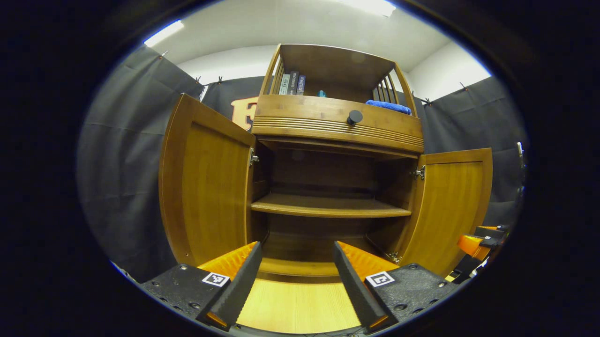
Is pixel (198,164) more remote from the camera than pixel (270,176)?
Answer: nope
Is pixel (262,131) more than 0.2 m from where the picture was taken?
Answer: yep
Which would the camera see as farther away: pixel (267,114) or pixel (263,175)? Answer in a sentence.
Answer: That would be pixel (263,175).
